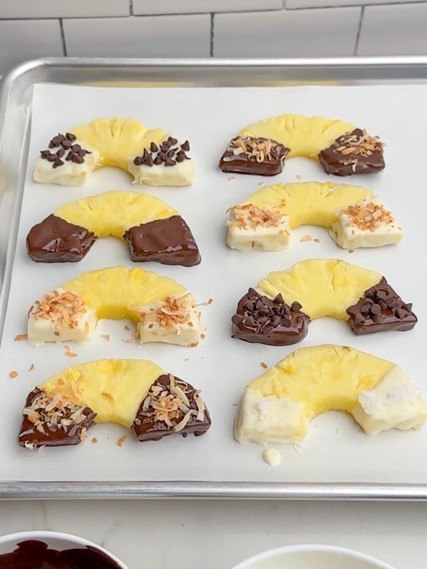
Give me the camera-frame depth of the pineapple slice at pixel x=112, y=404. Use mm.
530 mm
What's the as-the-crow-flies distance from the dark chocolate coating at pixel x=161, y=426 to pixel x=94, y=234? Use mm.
135 mm
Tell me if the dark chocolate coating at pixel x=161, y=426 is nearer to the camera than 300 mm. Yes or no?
No
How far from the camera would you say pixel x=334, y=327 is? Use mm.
574 mm
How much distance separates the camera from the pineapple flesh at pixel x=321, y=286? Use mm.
577 mm
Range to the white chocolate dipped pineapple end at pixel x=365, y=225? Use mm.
596 mm
